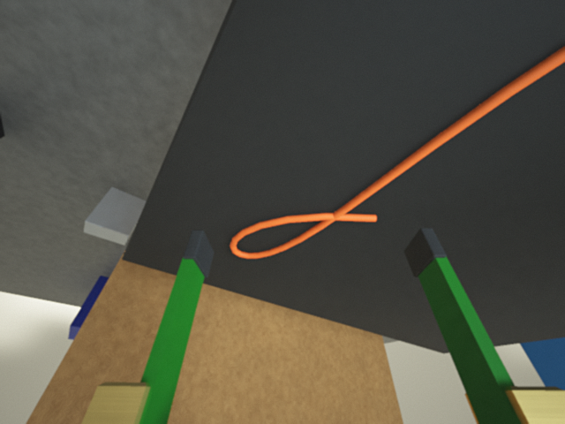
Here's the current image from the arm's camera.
The camera sees point (306, 214) at a depth of 20.3 centimetres.
From the lens, point (428, 56) is about 11.2 centimetres away.
Measured from the camera, point (293, 259) sits behind point (547, 12) by 16.4 centimetres.
From where the picture was taken, point (203, 11) is about 81.3 centimetres away.
From the camera's viewpoint, the closer of point (104, 156) and point (335, 125) is point (335, 125).
